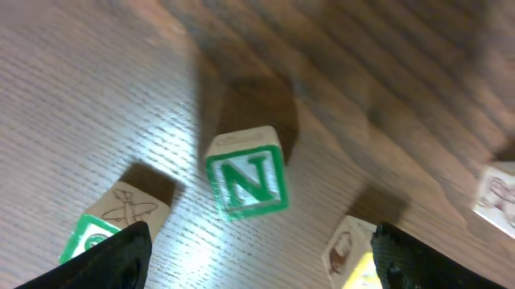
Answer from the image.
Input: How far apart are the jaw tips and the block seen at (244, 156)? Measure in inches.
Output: 1.2
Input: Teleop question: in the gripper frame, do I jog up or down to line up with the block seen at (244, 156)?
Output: up
